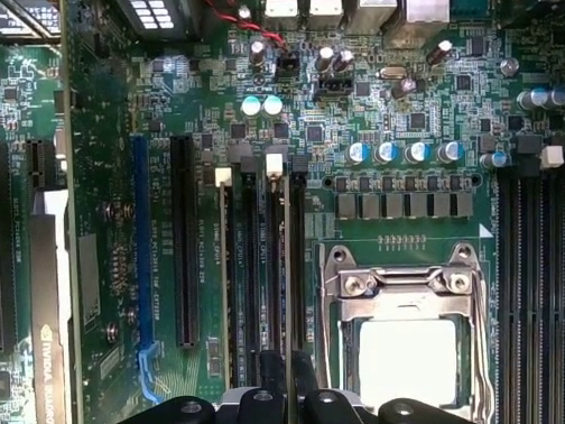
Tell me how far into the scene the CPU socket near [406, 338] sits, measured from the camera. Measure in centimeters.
Somewhere near 19.4 cm.

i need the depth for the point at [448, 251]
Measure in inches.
7.9 in, roughly.

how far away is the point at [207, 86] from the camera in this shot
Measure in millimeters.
Looks like 193 mm.

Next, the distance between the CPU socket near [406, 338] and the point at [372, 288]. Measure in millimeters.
~26 mm

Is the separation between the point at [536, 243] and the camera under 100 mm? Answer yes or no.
No.

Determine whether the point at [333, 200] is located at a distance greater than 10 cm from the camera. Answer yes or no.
Yes.

